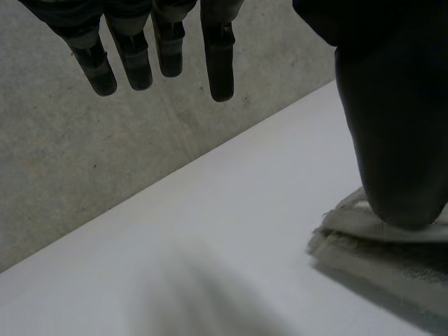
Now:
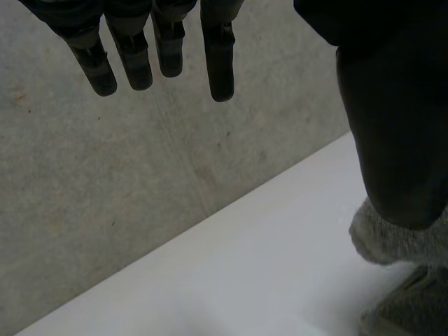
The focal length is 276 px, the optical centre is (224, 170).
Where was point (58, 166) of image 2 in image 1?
[31, 105]
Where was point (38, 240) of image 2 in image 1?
[18, 181]
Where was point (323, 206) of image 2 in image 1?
[304, 142]
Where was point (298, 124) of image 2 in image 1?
[283, 69]
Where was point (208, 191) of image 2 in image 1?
[191, 135]
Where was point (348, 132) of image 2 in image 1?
[334, 79]
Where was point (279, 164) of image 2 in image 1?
[263, 110]
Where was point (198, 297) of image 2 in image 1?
[180, 225]
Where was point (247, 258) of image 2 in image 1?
[228, 190]
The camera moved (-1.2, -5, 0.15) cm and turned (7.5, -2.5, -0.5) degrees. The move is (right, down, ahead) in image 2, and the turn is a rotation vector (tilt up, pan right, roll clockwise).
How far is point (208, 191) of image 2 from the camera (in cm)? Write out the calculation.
Same point in image 1: (191, 135)
Lens distortion: small
With the camera's turn undone = (191, 135) rotated by (-7.5, 2.5, 0.5) degrees = (204, 171)
Parallax in y = 171 - 191 = -20 px
Pixels from centre = 171 - 170 = 1 px
Depth = (focal length × move down - pixels from centre × move ahead) / parallax = (276 × (-5) - 1 × 0.15) / (-20) = (-1380 - 0.15) / (-20) = -1380.15 / (-20) = 69.0 cm
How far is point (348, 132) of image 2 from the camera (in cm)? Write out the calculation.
Same point in image 1: (334, 79)
Lens distortion: small
With the camera's turn undone = (334, 79) rotated by (-7.5, 2.5, 0.5) degrees = (345, 117)
Parallax in y = 117 - 132 = -15 px
Pixels from centre = 117 - 170 = -53 px
Depth = (focal length × move down - pixels from centre × move ahead) / parallax = (276 × (-5) - (-53) × 0.15) / (-15) = (-1380 - (-7.95)) / (-15) = -1372.05 / (-15) = 91.5 cm
